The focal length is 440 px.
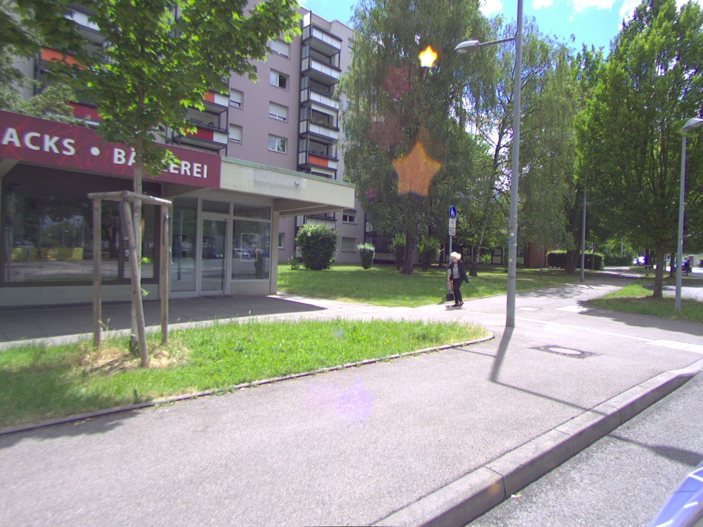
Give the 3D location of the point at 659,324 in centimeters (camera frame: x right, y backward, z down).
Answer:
(704, -998, 135)

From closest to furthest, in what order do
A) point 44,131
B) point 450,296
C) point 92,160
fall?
point 44,131, point 92,160, point 450,296

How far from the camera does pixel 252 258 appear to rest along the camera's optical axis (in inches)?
546

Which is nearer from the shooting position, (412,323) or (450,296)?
(412,323)

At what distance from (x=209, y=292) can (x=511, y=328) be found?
8505 mm

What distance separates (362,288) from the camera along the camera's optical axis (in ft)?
52.7

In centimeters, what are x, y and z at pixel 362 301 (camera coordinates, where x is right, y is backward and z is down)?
(33, -1315, 109)

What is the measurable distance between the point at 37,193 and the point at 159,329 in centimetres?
1033

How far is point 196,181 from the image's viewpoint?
9547 mm

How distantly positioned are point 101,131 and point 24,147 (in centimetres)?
371

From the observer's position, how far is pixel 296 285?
16.5 meters

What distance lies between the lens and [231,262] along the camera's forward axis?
1600 cm

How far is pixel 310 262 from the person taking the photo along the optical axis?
91.9 feet

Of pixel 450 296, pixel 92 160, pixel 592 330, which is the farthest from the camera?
pixel 450 296

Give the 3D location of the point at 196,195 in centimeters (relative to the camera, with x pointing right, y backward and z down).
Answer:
(-442, -1243, -187)

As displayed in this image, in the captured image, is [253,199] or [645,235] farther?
[645,235]

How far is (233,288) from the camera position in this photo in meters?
13.4

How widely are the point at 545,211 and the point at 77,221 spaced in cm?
2161

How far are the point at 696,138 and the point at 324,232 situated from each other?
18.4m

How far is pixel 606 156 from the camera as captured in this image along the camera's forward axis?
48.1 ft

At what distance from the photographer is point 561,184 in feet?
79.7

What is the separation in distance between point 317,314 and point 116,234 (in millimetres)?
12740
